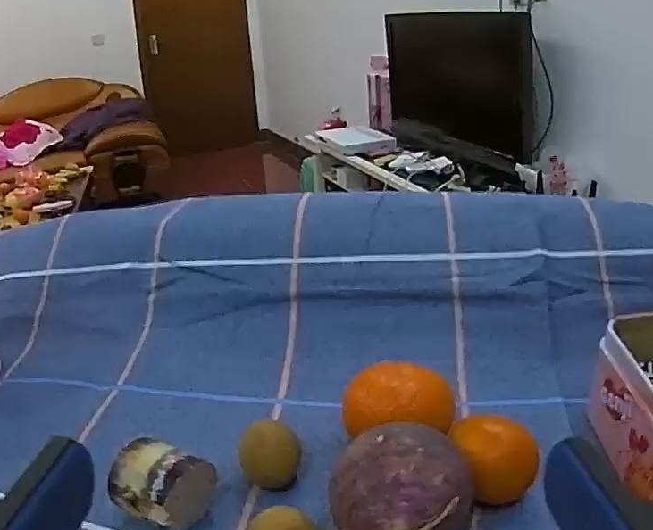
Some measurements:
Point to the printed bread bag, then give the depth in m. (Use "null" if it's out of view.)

null

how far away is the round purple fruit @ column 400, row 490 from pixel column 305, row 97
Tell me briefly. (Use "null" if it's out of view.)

Somewhere around 3.54 metres.

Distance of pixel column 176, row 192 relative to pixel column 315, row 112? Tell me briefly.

1.02 metres or so.

